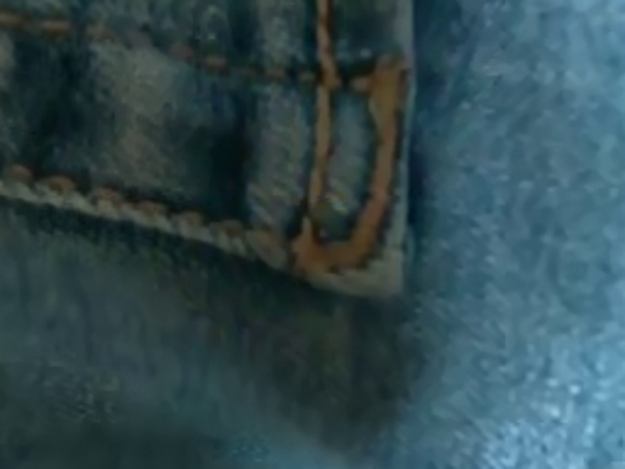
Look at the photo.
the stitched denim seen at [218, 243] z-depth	4.6 in
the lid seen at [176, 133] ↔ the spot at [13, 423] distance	not in view
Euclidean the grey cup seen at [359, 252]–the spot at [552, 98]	not in view
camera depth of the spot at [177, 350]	4.6 in
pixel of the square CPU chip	not found
